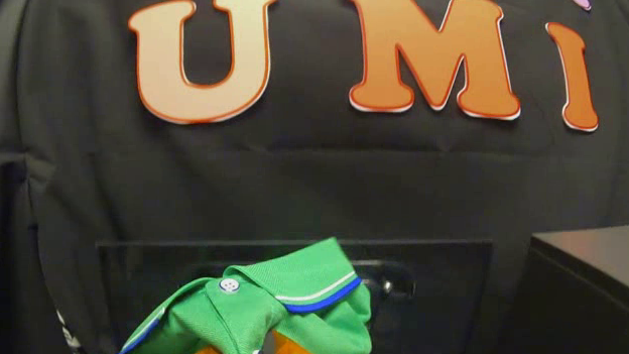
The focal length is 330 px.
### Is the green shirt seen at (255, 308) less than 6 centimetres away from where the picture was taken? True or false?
false

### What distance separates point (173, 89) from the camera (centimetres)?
59.5

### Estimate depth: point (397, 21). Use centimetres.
57.0

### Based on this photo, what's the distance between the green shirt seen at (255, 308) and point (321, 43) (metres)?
0.577

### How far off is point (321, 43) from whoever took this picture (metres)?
0.580

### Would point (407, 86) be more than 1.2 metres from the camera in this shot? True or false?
false

